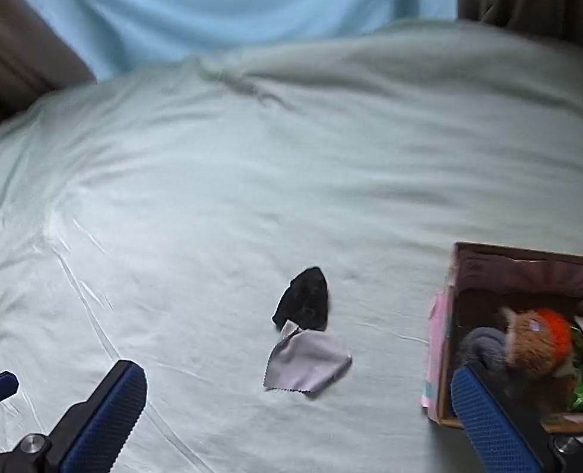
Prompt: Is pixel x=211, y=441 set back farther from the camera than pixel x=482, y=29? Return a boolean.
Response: false

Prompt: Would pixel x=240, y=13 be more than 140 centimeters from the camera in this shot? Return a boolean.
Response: false

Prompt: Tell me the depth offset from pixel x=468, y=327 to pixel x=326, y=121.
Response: about 19.0 centimeters

